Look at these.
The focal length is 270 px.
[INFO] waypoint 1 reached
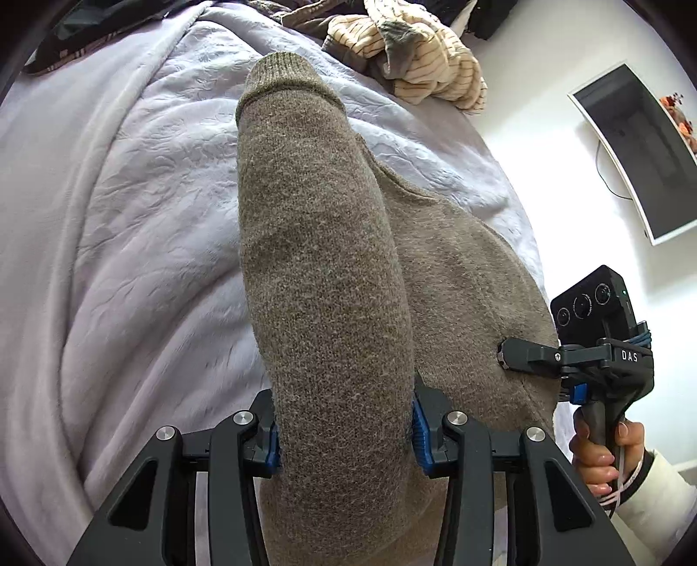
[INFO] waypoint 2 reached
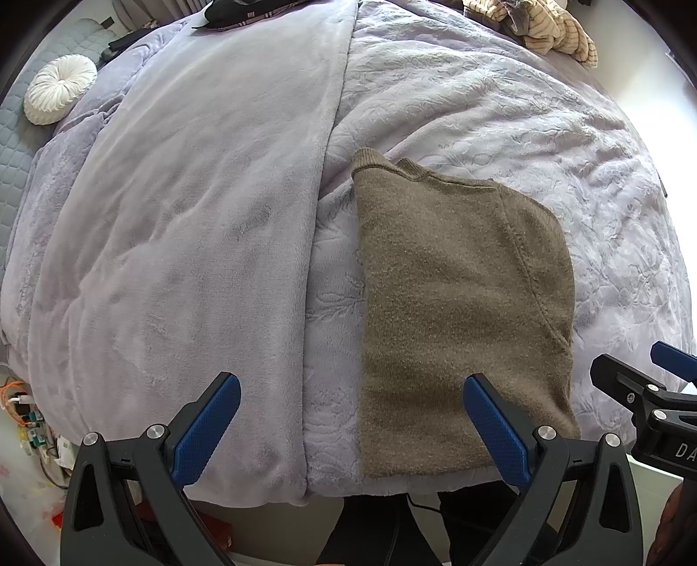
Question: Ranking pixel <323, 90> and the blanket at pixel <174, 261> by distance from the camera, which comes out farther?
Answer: That's pixel <323, 90>.

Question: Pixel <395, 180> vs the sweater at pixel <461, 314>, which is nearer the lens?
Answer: The closer one is the sweater at pixel <461, 314>.

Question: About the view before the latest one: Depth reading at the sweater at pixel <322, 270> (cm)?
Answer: 8.3 centimetres or so.

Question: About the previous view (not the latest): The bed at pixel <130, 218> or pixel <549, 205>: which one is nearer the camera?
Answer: The bed at pixel <130, 218>, by the look of it.

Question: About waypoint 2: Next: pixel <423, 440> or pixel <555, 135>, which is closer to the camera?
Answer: The nearer one is pixel <423, 440>.

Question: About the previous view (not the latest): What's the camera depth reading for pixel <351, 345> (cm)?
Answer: I'd say 7.9 centimetres.

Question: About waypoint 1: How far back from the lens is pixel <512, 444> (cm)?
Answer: 6.4 centimetres from the camera.

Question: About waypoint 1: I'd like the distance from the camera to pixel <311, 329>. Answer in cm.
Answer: Maybe 8.0 centimetres.

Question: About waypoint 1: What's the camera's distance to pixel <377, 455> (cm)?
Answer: Pixel <377, 455> sits about 7.2 centimetres away.

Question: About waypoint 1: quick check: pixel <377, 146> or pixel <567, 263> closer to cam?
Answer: That would be pixel <377, 146>.

